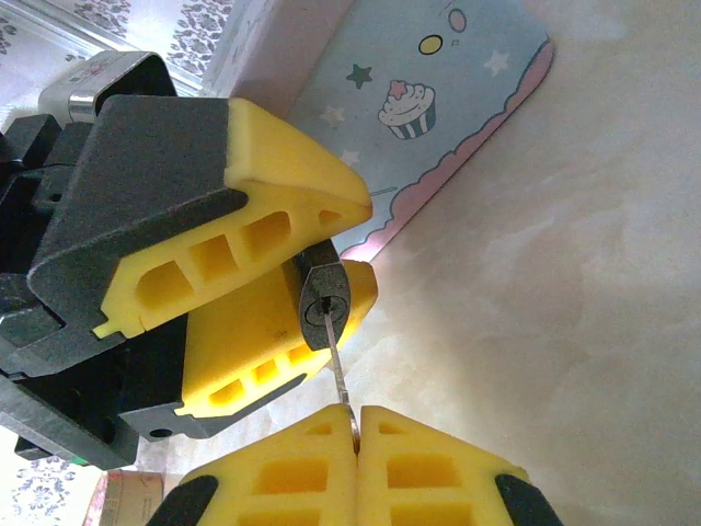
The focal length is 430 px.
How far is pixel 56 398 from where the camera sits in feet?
0.301

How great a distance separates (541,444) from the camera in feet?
0.303

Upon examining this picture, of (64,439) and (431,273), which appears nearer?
(64,439)

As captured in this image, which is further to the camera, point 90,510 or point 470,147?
point 90,510

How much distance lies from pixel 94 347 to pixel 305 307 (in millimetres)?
45

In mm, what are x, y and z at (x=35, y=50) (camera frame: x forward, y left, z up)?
(640, 473, 325)

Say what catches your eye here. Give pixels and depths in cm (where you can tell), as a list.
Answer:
- pale blue tin [438,99]: 12.3 cm
- key [340,373]

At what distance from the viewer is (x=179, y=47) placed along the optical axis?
2.206 ft

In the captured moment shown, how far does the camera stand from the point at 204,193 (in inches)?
3.11

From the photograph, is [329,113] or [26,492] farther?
[26,492]

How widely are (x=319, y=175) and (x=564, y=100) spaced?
7.2 centimetres

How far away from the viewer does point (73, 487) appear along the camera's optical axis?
60.1 cm

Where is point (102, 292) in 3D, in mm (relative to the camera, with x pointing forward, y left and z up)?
(77, 45, -4)

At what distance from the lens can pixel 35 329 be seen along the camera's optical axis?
0.247 feet

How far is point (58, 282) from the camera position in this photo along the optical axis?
72mm

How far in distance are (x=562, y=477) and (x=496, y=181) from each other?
0.080m

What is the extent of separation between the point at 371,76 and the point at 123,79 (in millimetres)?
89

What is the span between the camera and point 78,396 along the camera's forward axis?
99 millimetres
